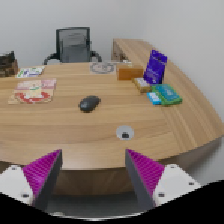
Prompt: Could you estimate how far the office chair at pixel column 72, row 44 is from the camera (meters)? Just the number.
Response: 1.279

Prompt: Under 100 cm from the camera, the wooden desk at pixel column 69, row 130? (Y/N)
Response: Y

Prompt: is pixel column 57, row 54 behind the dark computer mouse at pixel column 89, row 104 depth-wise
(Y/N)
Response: Y

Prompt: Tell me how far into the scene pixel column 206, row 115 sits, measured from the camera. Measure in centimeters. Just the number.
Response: 61.8

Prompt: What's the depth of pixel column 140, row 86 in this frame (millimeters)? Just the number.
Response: 674

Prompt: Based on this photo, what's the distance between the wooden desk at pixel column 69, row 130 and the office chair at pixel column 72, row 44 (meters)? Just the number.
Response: 1.180

